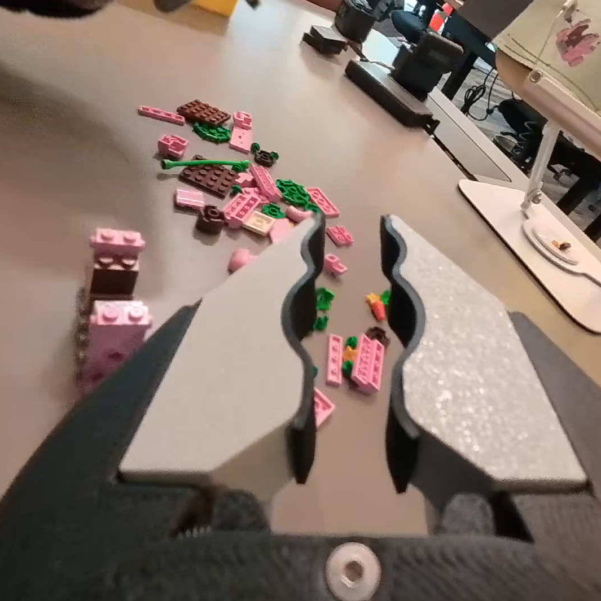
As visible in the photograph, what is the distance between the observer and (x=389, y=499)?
8.26 inches

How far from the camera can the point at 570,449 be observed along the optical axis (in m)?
0.065

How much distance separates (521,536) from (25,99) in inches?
13.65

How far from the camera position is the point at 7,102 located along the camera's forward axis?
0.288 meters

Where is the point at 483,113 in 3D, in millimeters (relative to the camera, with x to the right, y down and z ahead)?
(1179, -1197, 2681)

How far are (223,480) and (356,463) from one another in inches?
6.32

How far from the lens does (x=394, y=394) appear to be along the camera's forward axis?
3.09 inches

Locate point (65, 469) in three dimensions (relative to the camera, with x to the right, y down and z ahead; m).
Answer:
(-0.032, 0.023, 0.071)

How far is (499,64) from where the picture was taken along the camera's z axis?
41.9 cm

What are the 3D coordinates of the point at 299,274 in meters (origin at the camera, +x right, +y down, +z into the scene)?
(0.001, -0.006, 0.104)

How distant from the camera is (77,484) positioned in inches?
2.72

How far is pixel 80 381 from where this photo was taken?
19.2 cm

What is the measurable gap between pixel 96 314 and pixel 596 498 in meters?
0.153

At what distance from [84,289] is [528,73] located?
422 mm

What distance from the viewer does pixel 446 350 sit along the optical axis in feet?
0.270

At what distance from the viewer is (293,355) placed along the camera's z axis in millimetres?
85
